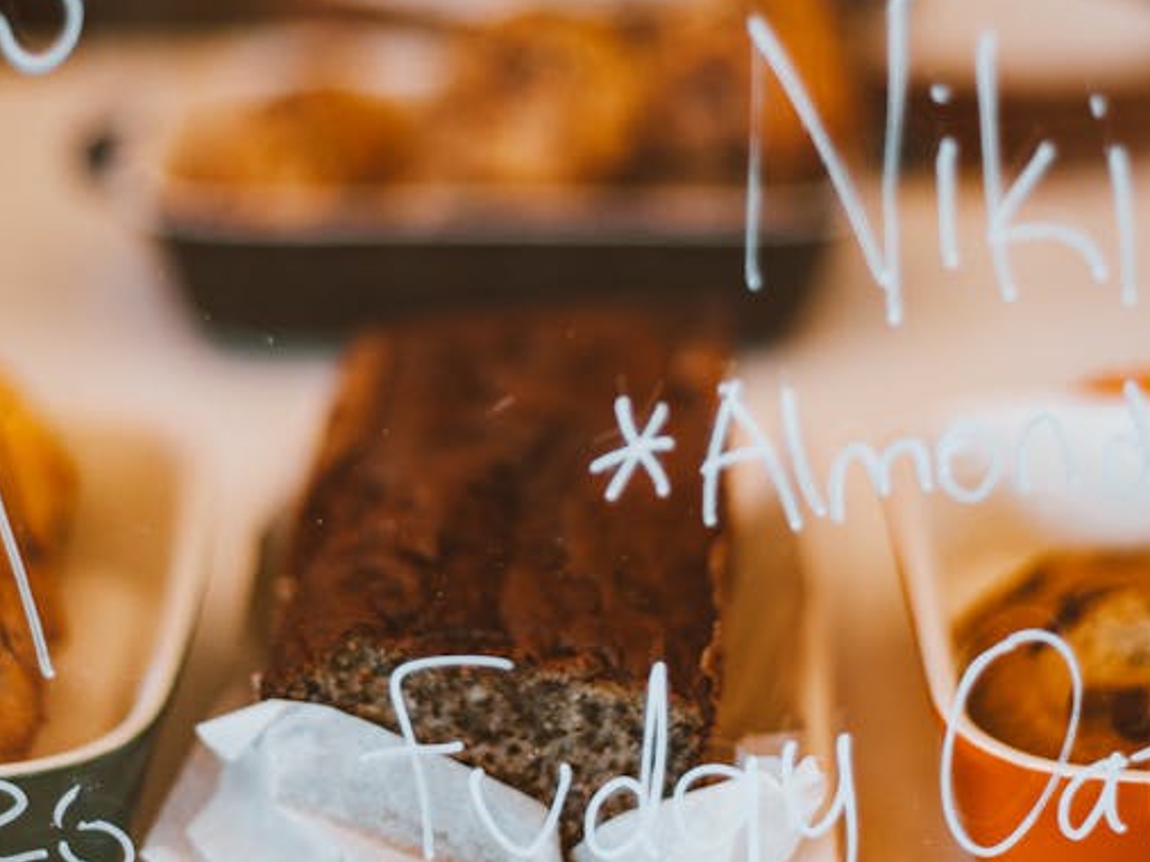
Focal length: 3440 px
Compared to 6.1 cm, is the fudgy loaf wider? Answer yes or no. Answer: yes
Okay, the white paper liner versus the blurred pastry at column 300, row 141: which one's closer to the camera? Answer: white paper liner
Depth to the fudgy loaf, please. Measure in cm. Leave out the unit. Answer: 77.6
